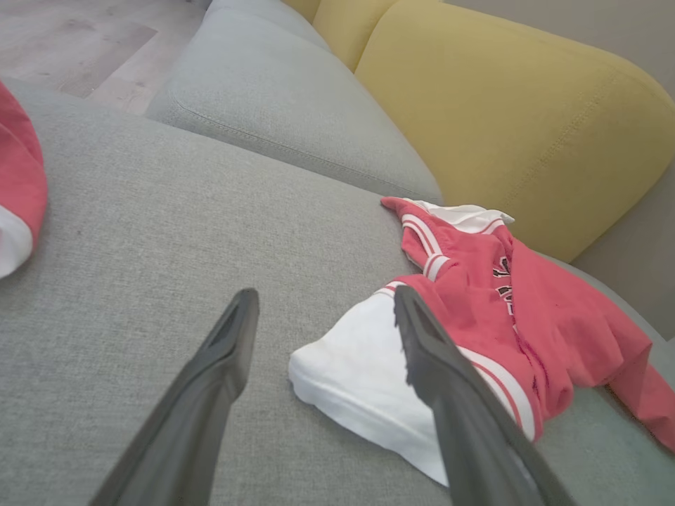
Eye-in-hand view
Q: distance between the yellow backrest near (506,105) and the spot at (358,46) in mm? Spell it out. One thousand thirty-nine millimetres
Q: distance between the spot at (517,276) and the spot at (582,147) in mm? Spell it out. Four hundred thirty millimetres
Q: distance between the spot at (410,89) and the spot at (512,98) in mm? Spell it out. Four hundred seven millimetres
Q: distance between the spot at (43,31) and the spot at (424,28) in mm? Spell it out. One thousand four hundred twenty-one millimetres
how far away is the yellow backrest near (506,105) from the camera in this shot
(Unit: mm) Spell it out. Six hundred eighty-four millimetres
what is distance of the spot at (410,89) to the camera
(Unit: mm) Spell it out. One thousand twenty-three millimetres
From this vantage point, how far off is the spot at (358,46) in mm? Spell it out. One thousand five hundred millimetres
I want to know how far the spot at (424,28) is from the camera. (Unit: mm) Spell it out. One thousand forty-nine millimetres
